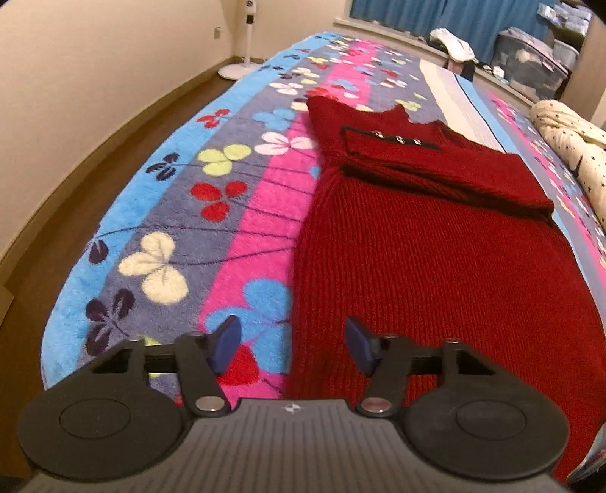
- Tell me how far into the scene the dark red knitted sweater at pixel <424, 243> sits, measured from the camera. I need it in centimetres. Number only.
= 27
